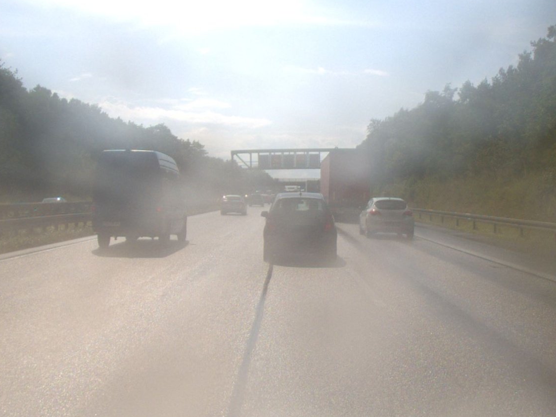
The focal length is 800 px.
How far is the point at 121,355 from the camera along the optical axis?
773 cm

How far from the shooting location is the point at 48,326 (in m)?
9.36

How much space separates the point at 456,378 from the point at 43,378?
11.4 ft

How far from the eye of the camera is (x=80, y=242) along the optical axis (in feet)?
81.6

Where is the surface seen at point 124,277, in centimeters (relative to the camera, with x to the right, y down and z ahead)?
(-283, 121, 1491)

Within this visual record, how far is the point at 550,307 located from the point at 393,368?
16.1ft

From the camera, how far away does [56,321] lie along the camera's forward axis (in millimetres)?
9543

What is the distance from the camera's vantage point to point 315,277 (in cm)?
1493

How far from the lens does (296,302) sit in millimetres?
11410

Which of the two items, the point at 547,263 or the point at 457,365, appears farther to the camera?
the point at 547,263

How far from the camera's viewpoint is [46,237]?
24468mm

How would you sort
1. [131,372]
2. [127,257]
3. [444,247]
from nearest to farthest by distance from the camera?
[131,372]
[127,257]
[444,247]

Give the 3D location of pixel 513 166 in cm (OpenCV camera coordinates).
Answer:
(1607, -275, 5396)

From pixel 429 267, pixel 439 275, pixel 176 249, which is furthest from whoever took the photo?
pixel 176 249

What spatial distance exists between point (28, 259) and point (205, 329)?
10397 mm

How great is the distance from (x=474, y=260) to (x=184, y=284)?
28.5 feet

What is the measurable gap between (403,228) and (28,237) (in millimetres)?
12924

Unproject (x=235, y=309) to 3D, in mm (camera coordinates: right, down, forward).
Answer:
(-565, 1288, 10711)

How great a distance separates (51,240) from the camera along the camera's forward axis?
24604 millimetres

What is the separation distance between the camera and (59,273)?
15.6 metres

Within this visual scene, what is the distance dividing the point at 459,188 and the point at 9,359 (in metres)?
53.9

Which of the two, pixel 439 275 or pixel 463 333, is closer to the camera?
pixel 463 333

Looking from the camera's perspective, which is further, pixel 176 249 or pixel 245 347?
pixel 176 249
